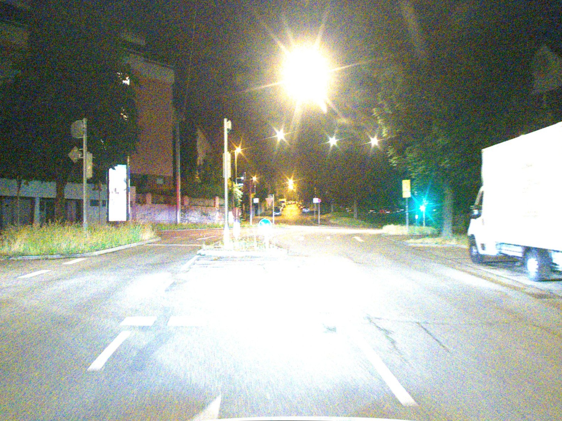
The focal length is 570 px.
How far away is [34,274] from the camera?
42.7ft

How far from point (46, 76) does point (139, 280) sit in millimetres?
20344

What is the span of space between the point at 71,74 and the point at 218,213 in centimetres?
2464

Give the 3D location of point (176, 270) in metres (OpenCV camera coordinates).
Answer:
(-2.52, 1.39, 13.75)

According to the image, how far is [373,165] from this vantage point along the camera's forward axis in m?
72.0

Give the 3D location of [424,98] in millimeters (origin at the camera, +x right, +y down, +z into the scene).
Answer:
(5597, -4198, 22125)

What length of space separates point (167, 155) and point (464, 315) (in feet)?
151

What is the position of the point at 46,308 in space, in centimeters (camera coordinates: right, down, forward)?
(-361, 143, 875)

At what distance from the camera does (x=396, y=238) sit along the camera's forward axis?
94.4 ft

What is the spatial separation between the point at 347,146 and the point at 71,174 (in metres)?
47.8

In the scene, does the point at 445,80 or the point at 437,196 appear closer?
the point at 445,80

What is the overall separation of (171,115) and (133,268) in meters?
39.9

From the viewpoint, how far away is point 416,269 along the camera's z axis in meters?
14.3

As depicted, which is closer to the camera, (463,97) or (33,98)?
(463,97)

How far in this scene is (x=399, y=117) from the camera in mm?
24156

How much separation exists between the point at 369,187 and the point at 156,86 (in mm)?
31773

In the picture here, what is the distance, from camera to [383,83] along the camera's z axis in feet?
84.8

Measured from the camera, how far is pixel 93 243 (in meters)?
17.9

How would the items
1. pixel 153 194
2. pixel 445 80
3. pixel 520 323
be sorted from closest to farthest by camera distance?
pixel 520 323
pixel 445 80
pixel 153 194

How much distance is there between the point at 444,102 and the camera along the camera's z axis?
20.8m

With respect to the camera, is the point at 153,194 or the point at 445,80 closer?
the point at 445,80

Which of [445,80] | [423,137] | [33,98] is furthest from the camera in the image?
[33,98]

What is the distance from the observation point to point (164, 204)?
47105mm
